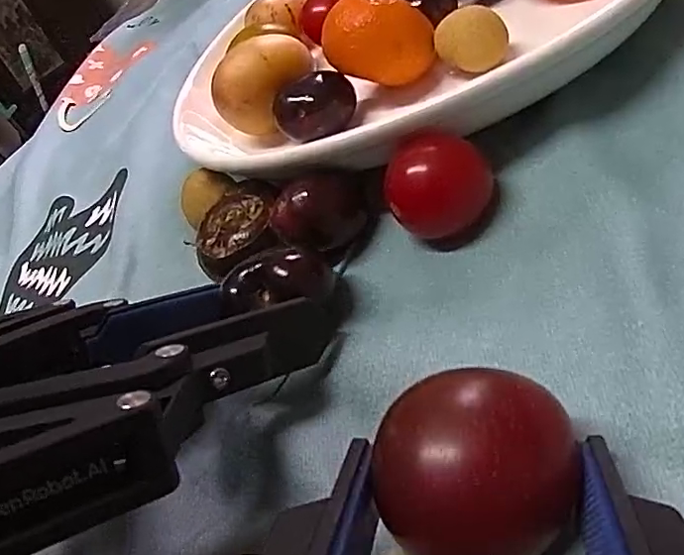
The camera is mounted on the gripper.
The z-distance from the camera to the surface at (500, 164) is 0.188 m.
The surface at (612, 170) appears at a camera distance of 0.161 m.
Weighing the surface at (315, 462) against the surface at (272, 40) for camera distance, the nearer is the surface at (315, 462).
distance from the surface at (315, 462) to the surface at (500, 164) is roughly 0.107 m
